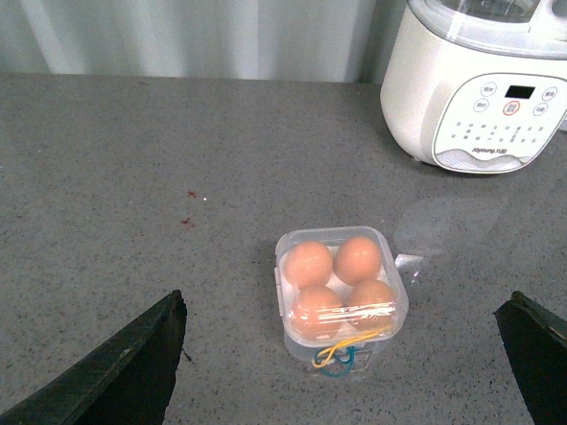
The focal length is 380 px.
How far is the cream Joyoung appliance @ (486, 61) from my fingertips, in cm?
40.2 cm.

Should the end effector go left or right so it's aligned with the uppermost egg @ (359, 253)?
Right.

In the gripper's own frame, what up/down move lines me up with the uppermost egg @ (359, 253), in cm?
Down by 11.7 cm.

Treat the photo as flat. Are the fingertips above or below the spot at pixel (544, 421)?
Above.

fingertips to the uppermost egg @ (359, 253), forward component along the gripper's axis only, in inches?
7.8 in.

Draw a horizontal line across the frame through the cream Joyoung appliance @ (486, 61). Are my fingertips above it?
No.

